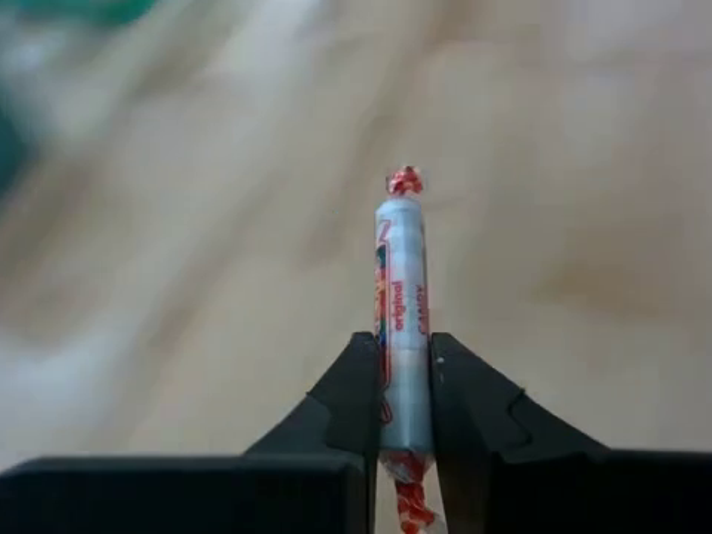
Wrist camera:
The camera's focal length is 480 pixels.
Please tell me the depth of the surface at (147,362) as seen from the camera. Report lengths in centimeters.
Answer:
about 20.2cm
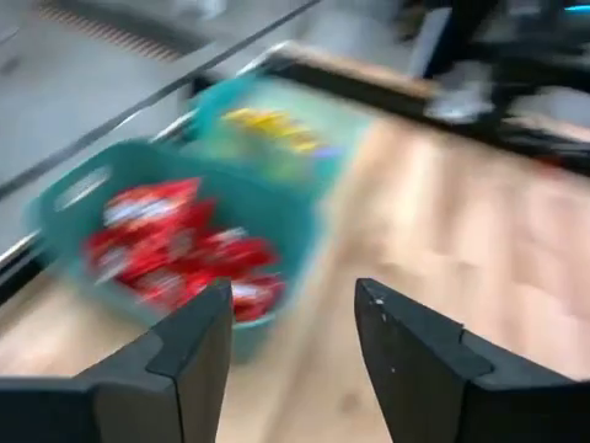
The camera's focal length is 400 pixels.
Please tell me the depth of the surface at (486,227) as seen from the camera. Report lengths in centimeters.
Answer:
about 48.2cm
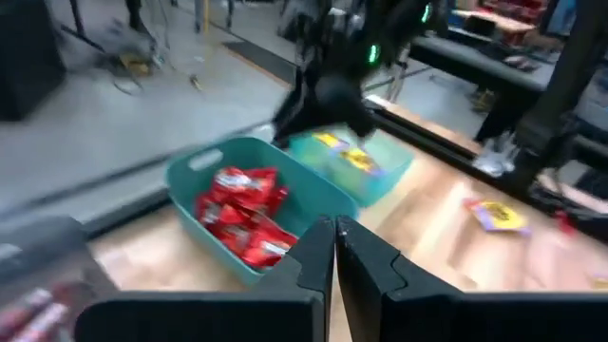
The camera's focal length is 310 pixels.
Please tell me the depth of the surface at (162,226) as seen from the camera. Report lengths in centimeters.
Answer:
about 37.5cm
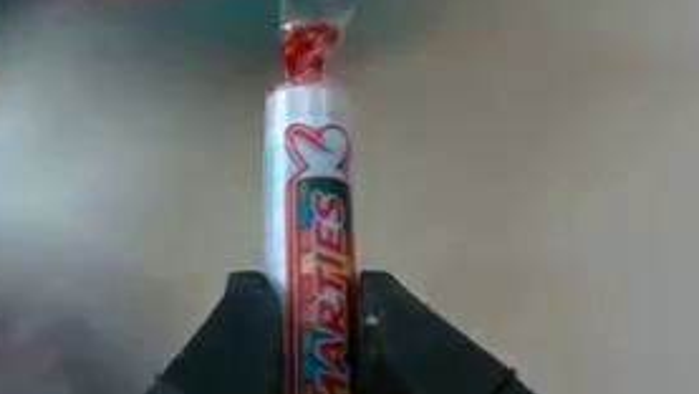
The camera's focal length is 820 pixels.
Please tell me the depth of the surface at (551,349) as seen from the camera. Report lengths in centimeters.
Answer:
about 22.4cm
